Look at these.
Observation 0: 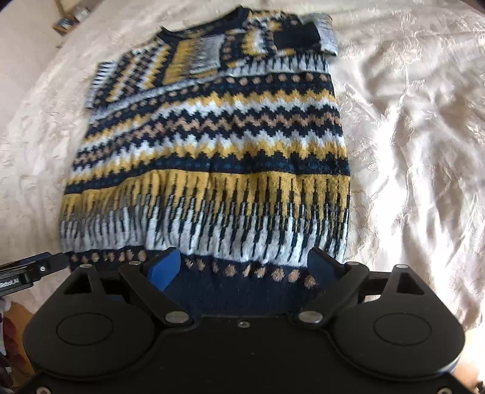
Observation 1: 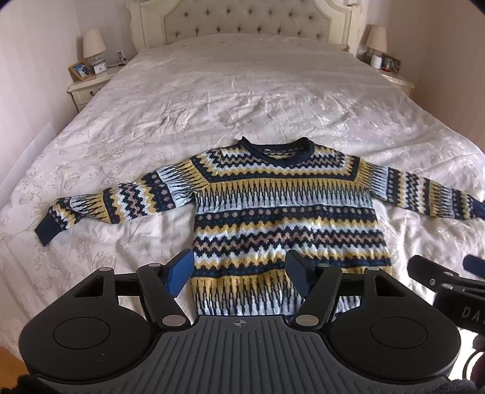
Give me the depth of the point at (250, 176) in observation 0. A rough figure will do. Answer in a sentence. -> Looking through the camera, the point at (250, 176) in observation 0 is about 0.24 m away.
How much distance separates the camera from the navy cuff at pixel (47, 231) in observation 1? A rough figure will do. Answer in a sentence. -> Relative to the camera, the navy cuff at pixel (47, 231) in observation 1 sits at a depth of 0.37 m.
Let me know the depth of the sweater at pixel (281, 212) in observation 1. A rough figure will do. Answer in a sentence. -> The distance between the camera and the sweater at pixel (281, 212) in observation 1 comes out to 0.44 m.
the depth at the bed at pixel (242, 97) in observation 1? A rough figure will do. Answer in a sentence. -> The distance between the lens and the bed at pixel (242, 97) in observation 1 is 0.77 m.
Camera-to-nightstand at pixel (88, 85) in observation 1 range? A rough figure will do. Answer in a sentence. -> The distance from the camera to the nightstand at pixel (88, 85) in observation 1 is 1.24 m.
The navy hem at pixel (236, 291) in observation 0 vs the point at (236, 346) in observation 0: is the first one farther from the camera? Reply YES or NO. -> YES
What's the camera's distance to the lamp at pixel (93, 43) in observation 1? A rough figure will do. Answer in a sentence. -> The depth of the lamp at pixel (93, 43) in observation 1 is 1.16 m.
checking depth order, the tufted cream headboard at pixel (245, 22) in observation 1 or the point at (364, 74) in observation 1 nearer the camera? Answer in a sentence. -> Between the point at (364, 74) in observation 1 and the tufted cream headboard at pixel (245, 22) in observation 1, the nearer to the camera turns out to be the point at (364, 74) in observation 1.
